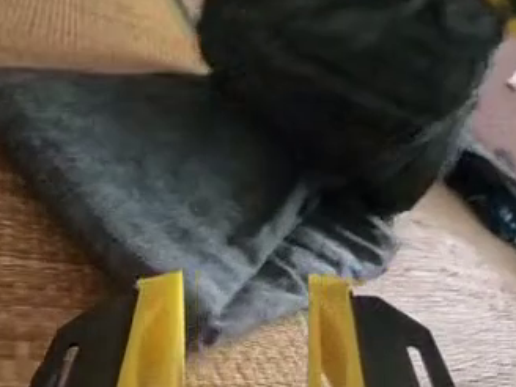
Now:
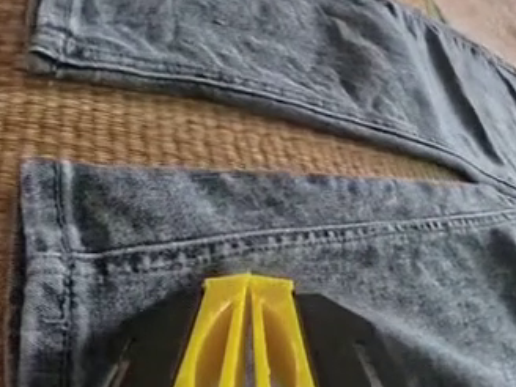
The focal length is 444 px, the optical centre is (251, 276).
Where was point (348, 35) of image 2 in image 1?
hidden
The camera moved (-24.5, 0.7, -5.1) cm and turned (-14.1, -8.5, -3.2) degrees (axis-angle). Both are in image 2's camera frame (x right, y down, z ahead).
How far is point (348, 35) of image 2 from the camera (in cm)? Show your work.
Match in image 1: hidden, so can't triangulate
Depth by eye ≈ 43.6 cm
